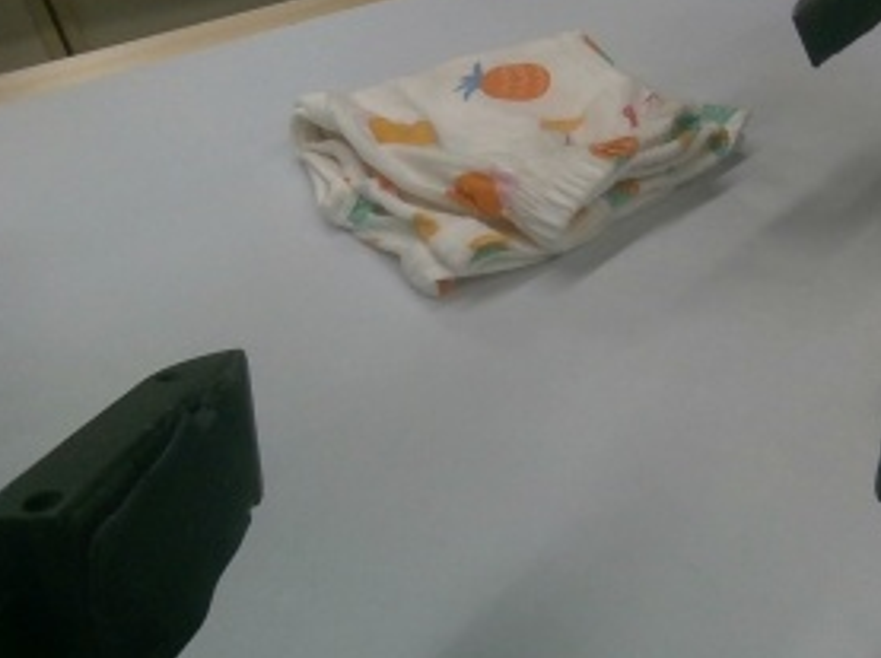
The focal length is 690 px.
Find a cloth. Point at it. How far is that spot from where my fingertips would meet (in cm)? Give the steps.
Where the fingertips would meet: at (559, 379), depth: about 11.4 cm
Cloth: at (478, 163), depth: about 23.1 cm
Forward = object depth - fingertip depth = 23.1 - 11.4 = 11.7 cm
Right of the fingertips: about -1.7 cm
Down from the fingertips: about -6.4 cm
Straight-line distance = sqrt(forward^2 + right^2 + down^2) = sqrt(11.7^2 + (-1.7)^2 + (-6.4)^2) = 13.4 cm
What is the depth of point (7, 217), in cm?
26.0
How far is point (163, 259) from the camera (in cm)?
24.1
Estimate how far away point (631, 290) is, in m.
0.227
